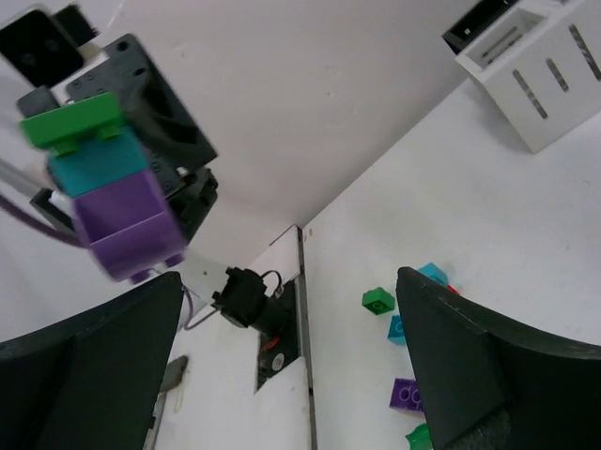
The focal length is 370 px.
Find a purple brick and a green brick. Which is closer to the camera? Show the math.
Purple brick: at (406, 397), depth ≈ 38.6 cm
Green brick: at (378, 300), depth ≈ 49.1 cm
Depths: 38.6 < 49.1
Answer: purple brick
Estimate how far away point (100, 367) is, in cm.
8.7
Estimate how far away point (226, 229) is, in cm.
92.4
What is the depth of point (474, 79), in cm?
44.2
